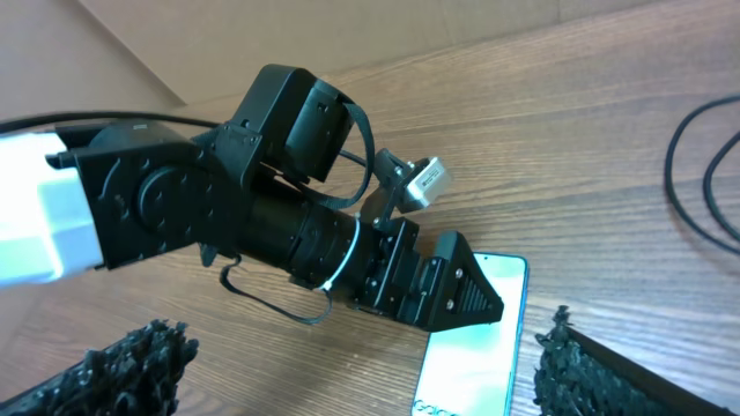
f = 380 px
Compared with the jaws, is the phone at 468,368 on the left or the right? Tell me briefly. I'm going with right.
Is the phone at 468,368 higher or lower than the gripper's aim point in the wrist camera, and by what distance in cm? Tell me briefly. Moving 18.6 cm down aligns it.
From the tips of the fingers, how far forward along the approach axis is the phone at 468,368 in cm? Tell me briefly. Something like 16.1 cm.
